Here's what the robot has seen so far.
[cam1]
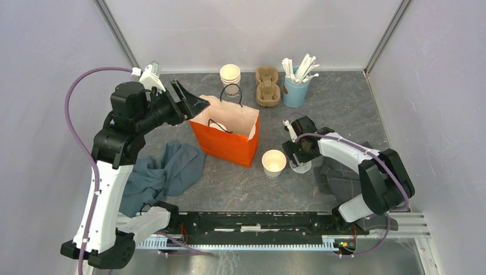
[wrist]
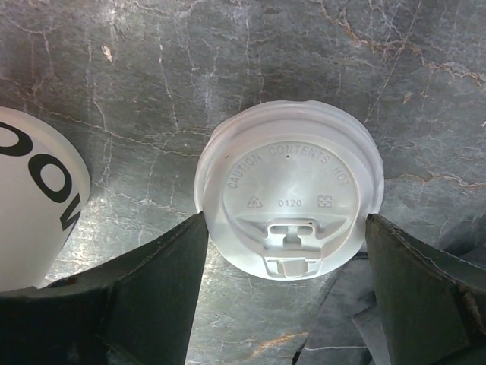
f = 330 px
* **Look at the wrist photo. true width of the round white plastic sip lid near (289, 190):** 0.083 meters
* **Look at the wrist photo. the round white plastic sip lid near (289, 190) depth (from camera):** 0.137 meters
